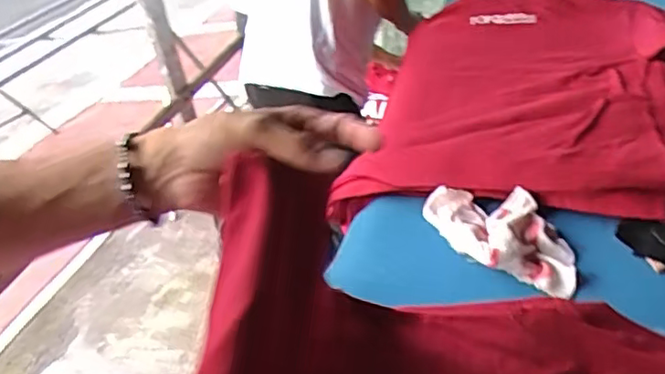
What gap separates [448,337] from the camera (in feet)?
1.523

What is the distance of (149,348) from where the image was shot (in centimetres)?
179.1

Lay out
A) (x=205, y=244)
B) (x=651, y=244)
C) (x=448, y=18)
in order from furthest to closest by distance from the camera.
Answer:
(x=205, y=244), (x=448, y=18), (x=651, y=244)

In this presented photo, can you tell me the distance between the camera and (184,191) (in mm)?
389

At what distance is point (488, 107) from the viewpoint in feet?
3.207

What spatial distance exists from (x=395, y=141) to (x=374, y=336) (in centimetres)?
48.6

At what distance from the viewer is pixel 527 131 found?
34.32 inches

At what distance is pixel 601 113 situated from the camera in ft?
2.846

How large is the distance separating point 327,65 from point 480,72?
12.83 inches

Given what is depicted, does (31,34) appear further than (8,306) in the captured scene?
Yes

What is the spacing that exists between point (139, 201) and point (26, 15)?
2.367m

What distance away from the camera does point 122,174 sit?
39.1cm

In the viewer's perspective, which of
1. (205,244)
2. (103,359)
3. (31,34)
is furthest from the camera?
(31,34)

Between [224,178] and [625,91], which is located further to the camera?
[625,91]

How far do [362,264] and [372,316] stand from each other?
28.1 centimetres

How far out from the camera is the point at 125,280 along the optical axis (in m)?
2.075

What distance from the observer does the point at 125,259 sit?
2.119 metres

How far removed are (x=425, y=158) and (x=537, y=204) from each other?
0.168m

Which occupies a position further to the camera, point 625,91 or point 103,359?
point 103,359

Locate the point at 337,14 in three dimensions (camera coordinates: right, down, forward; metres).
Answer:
(0.011, -0.372, 1.305)

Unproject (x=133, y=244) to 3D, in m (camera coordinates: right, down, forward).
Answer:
(-0.702, 0.205, 2.146)

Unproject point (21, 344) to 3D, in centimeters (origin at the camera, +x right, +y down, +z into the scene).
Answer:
(-94.4, 47.8, 184.3)

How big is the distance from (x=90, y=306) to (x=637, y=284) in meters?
1.770
